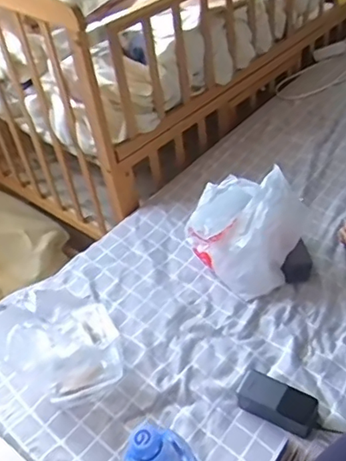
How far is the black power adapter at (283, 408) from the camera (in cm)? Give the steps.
Edge pixels: (239, 385), (317, 422)
Physical span ≈ 14.2 cm
Span in pixels = sqrt((317 - 239)^2 + (422 - 385)^2) = 86 px
Focal length ≈ 540 px
Distance from the camera = focal length * physical span / span in pixels = 540 * 14.2 / 86 = 89.2 cm
